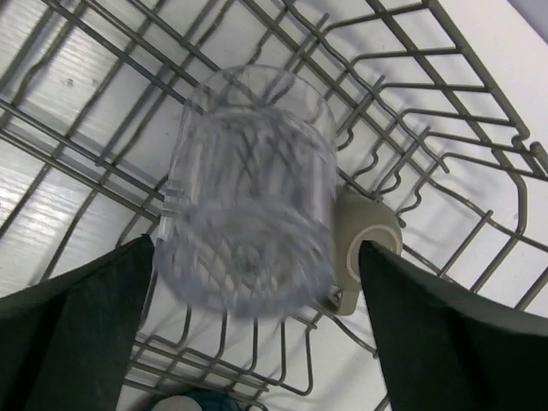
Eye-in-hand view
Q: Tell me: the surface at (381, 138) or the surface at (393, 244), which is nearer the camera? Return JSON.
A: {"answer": "surface at (393, 244)"}
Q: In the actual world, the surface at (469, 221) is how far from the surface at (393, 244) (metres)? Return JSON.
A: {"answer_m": 0.155}
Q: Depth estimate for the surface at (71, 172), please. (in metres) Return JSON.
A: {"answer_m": 0.214}
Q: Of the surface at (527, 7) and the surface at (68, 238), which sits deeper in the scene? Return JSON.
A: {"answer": "surface at (527, 7)"}
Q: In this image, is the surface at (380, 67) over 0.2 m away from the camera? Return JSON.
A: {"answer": true}
